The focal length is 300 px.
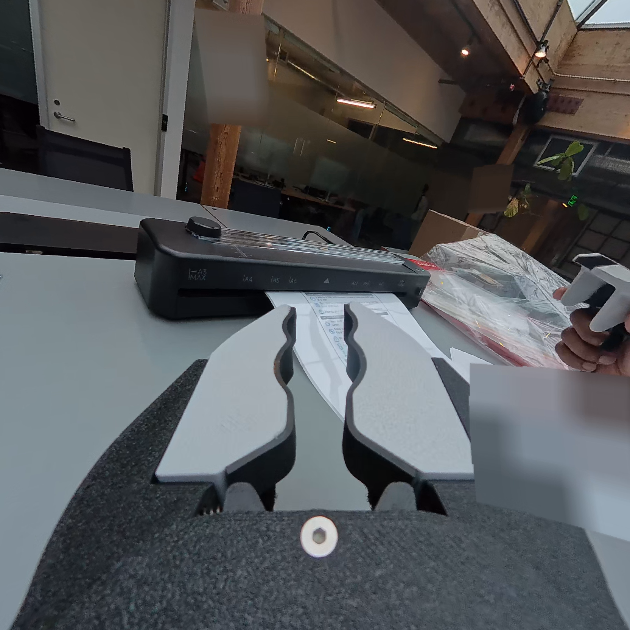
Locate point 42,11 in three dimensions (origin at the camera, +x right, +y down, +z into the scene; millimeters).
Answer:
(-2162, -2412, 2620)

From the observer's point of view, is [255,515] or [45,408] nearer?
[255,515]

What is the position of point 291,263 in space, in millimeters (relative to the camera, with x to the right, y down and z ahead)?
(-23, -53, 325)

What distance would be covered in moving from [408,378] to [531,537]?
4.2 centimetres

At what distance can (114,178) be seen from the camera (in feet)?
6.62

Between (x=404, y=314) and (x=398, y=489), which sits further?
(x=404, y=314)

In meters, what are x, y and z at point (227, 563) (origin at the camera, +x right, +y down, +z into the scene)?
(-0.013, 0.038, 0.045)

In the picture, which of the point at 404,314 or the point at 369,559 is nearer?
the point at 369,559

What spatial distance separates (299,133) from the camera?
14.412 feet

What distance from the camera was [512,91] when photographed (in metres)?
5.04

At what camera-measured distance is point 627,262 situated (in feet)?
15.78

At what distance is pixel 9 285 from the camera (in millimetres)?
256

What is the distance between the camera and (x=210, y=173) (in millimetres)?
2689

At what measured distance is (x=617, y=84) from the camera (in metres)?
4.20

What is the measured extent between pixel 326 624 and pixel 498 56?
5909 mm

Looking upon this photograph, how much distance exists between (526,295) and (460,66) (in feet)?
20.68

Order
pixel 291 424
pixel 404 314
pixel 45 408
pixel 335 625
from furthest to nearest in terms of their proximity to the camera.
pixel 404 314 → pixel 45 408 → pixel 291 424 → pixel 335 625

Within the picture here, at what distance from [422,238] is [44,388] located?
13.283ft

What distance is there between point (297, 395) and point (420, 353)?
167mm

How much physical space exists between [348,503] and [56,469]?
15.3 centimetres

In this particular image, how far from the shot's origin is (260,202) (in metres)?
2.69

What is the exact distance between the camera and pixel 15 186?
4.945 ft

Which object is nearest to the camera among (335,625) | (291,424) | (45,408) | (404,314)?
(335,625)
